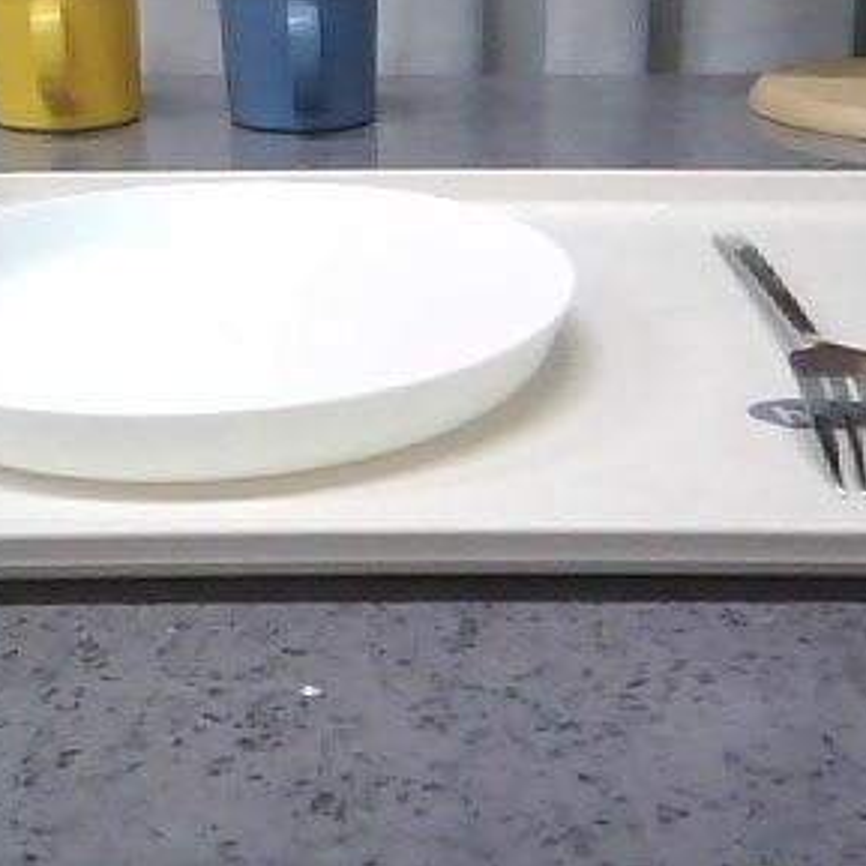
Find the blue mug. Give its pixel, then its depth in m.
(301, 25), 0.605 m
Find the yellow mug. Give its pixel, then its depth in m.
(58, 28), 0.606 m
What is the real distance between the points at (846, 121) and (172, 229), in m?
0.318
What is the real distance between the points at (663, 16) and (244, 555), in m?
0.637
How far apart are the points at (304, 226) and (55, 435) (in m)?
0.178
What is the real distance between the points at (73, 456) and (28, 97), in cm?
37.9
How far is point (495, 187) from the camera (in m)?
0.503
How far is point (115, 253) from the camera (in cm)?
44.2
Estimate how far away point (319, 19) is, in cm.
61.0
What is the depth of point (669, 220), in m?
0.502
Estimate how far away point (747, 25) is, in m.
0.767
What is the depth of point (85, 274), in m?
0.434
